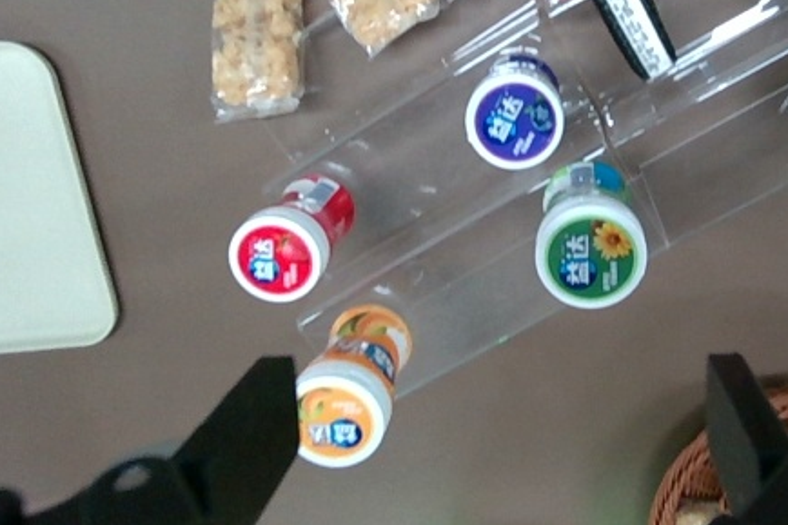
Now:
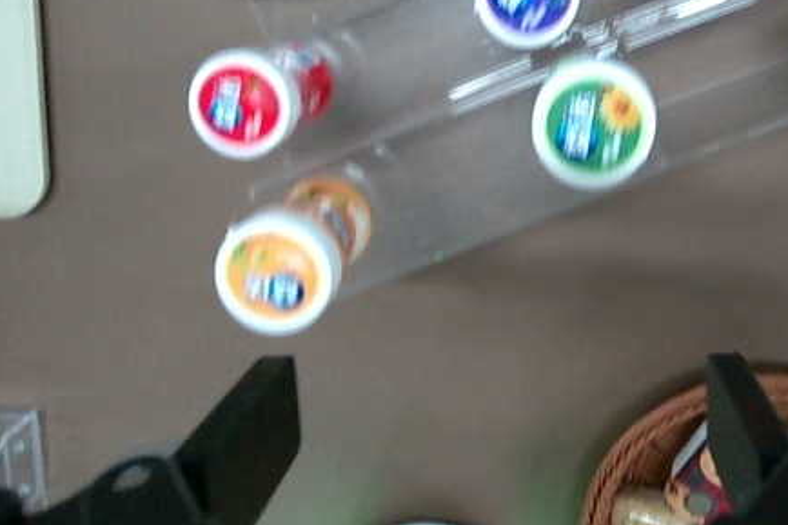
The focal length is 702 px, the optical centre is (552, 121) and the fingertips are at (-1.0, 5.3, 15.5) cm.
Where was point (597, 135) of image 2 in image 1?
[595, 266]
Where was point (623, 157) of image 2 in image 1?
[622, 279]
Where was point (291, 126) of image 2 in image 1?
[323, 264]
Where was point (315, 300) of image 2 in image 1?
[373, 434]
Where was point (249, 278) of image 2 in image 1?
[312, 427]
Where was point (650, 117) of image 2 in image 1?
[641, 241]
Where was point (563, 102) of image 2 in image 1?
[560, 241]
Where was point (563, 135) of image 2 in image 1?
[565, 269]
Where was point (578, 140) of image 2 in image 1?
[579, 272]
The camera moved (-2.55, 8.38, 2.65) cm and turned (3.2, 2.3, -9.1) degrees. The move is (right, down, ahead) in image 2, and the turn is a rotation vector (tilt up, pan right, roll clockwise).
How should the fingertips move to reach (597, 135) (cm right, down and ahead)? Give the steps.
In image 1: (595, 266)
Lens distortion: small
Corrected for the turn = (595, 266) rotated by (-3.2, -2.3, 9.1) degrees = (540, 310)
Disparity in y = 310 - 135 = 175 px
Pixels from centre = 310 - 121 = 189 px
Depth = (focal length * move down - pixels from centre * move ahead) / disparity = (702 * 8.38 - 189 * 2.65) / 175 = (5882.76 - 500.85) / 175 = 5381.91 / 175 = 30.8 cm
Right of the camera = (x - centre x) * depth / focal length = (597 - 552) * 30.8 / 702 = 2.0 cm
Down from the camera = (y - centre y) * depth / focal length = (135 - 121) * 30.8 / 702 = 0.6 cm
From the fingertips = (right, down, depth) - fingertips = (2.0, 0.6, 30.8) - (-1.0, 5.3, 15.5) = (3.0, -4.7, 15.3) cm
If I closed now, would that point be between the fingertips? no
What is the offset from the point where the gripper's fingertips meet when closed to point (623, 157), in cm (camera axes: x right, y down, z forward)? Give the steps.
In image 1: (622, 279)
Lens distortion: small
Corrected for the turn = (622, 279) rotated by (-3.2, -2.3, 9.1) degrees = (565, 327)
Disparity in y = 327 - 157 = 170 px
Pixels from centre = 327 - 121 = 206 px
Depth = (focal length * move down - pixels from centre * move ahead) / disparity = (702 * 8.38 - 206 * 2.65) / 170 = (5882.76 - 545.9) / 170 = 5336.86 / 170 = 31.4 cm
Right of the camera = (x - centre x) * depth / focal length = (623 - 552) * 31.4 / 702 = 3.2 cm
Down from the camera = (y - centre y) * depth / focal length = (157 - 121) * 31.4 / 702 = 1.6 cm
From the fingertips = (right, down, depth) - fingertips = (3.2, 1.6, 31.4) - (-1.0, 5.3, 15.5) = (4.2, -3.7, 15.9) cm
If I closed now, would that point be between the fingertips? no
